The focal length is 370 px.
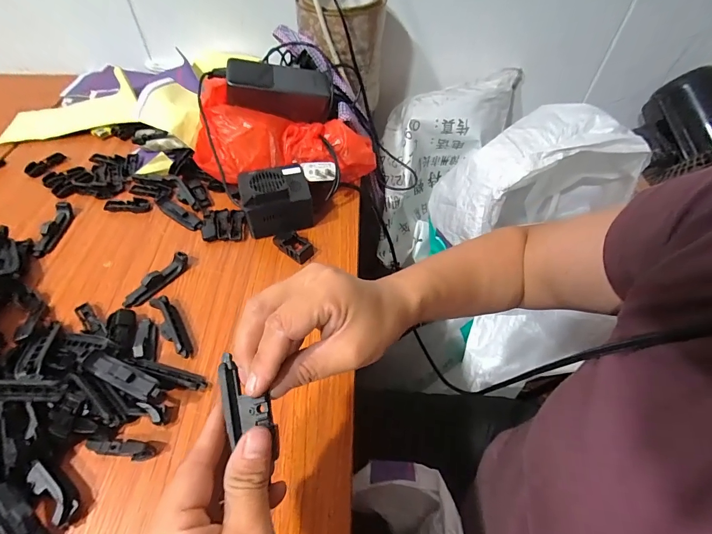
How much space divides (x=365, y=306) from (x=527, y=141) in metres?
0.360

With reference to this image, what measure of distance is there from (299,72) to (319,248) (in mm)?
241

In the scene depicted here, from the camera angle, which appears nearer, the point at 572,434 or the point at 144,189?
the point at 572,434

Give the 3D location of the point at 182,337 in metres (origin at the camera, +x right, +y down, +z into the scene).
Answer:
(-0.164, 0.066, 0.346)

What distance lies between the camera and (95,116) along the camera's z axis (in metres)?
0.575

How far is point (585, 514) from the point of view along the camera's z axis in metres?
0.198

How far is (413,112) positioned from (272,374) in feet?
1.768

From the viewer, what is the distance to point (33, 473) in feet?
0.866

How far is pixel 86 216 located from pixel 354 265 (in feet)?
1.101

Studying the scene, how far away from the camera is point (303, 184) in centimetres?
42.8

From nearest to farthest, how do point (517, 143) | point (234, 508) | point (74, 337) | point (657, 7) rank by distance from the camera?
point (234, 508) < point (74, 337) < point (517, 143) < point (657, 7)

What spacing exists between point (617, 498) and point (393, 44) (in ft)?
2.093

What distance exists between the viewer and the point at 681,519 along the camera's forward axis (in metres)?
0.164

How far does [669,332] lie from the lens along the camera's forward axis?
0.655 feet

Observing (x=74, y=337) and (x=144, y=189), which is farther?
(x=144, y=189)

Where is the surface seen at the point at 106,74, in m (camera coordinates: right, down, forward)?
(-0.448, -0.347, 0.655)

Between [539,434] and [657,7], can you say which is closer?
[539,434]

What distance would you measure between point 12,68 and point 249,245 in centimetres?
71.2

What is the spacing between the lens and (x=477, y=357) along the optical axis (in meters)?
0.634

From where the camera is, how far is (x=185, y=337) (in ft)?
1.138

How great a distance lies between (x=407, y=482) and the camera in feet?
1.317

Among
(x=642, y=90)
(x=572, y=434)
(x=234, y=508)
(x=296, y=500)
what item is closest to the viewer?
(x=234, y=508)

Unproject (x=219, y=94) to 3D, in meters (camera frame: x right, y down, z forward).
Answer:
(-0.175, -0.222, 0.469)
